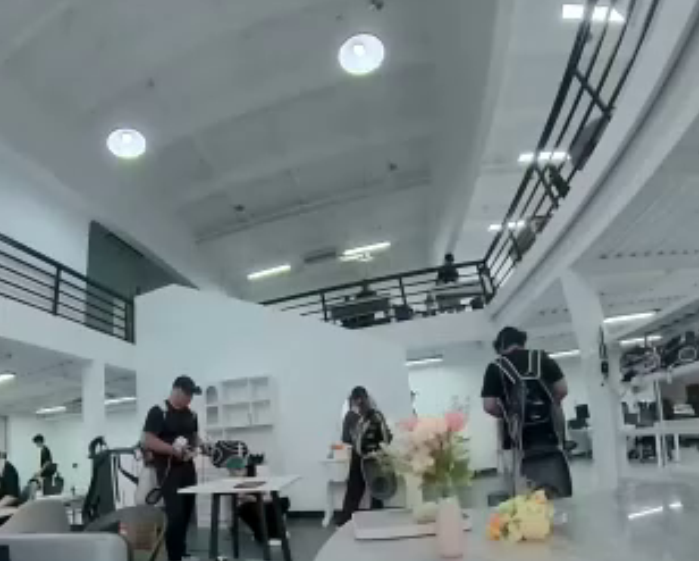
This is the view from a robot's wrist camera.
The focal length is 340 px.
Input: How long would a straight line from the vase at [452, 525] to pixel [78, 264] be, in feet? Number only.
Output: 17.7
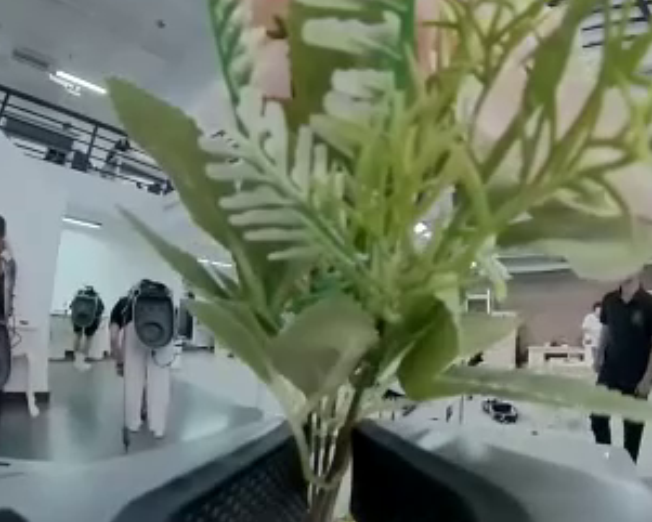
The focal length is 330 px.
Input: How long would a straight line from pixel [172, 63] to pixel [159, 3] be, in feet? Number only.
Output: 4.1
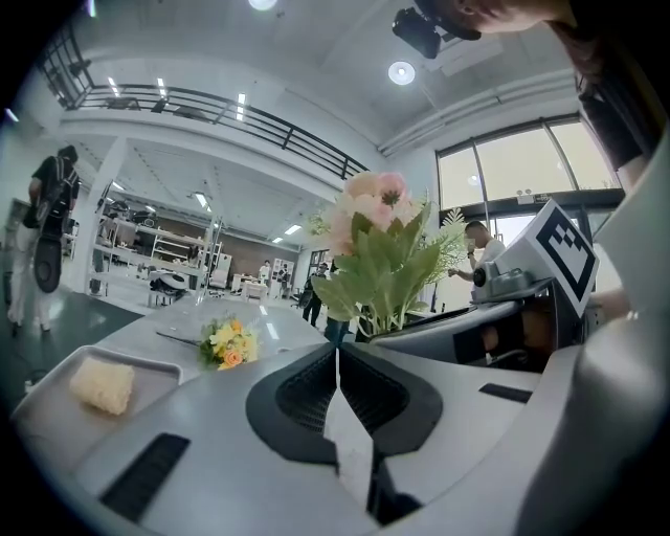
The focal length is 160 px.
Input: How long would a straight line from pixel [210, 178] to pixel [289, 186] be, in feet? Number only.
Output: 5.6
